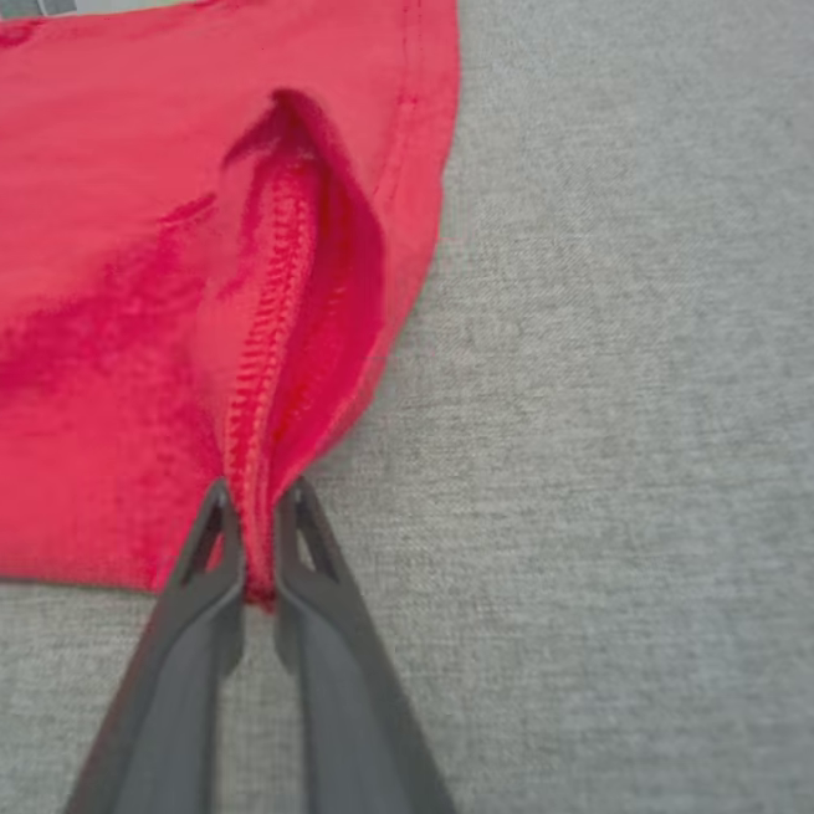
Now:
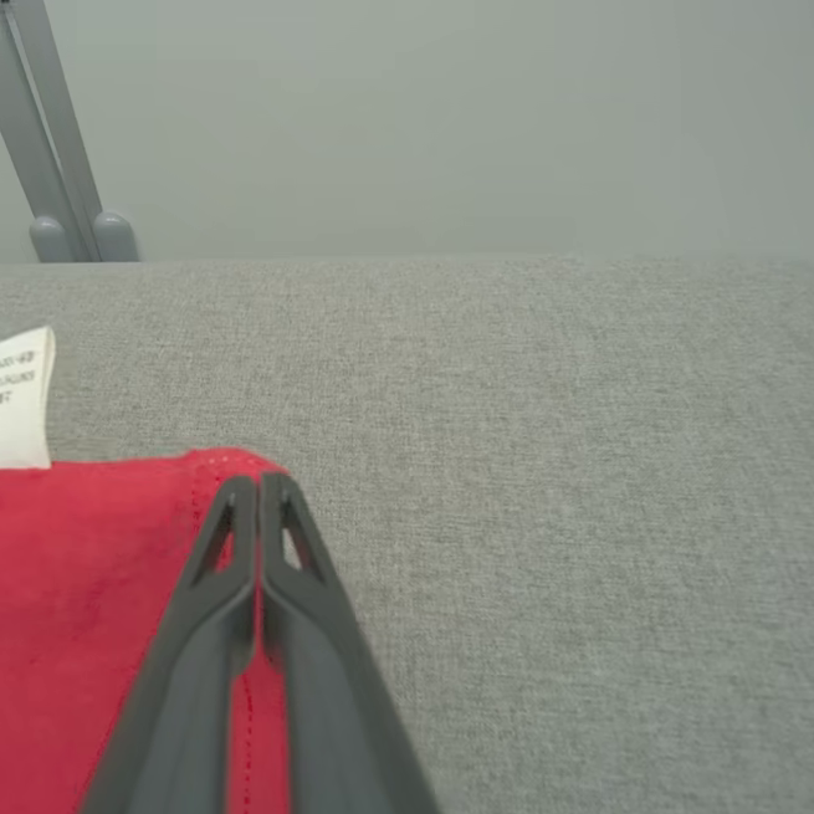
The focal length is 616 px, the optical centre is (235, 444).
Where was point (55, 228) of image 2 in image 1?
hidden
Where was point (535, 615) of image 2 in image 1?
[565, 95]
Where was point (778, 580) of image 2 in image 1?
[788, 47]
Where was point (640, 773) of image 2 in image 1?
[676, 165]
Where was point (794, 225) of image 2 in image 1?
out of view
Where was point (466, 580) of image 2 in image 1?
[498, 86]
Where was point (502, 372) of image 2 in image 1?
out of view
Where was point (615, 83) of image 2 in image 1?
out of view
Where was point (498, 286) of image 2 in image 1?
out of view
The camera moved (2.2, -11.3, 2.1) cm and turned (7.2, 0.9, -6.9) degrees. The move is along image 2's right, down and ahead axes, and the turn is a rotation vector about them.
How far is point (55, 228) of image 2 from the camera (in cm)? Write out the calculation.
Same point in image 1: hidden, so can't triangulate
Estimated depth ≈ 63.8 cm
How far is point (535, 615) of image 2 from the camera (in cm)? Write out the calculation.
Same point in image 1: (565, 95)
Lens distortion: small
Without the rotation = (565, 95) rotated by (-7.2, -0.9, 6.9) degrees = (567, 231)
Parallax in y = 231 − 615 = -384 px
Pixels from centre = 231 − 444 = -213 px
Depth = (focal length × move down − pixels from centre × move ahead) ÷ parallax = (616 × (-11.3) − (-213) × 2.1) ÷ (-384) = (-6960.8 − (-447.3)) ÷ (-384) = -6513.5 ÷ (-384) = 17.0 cm
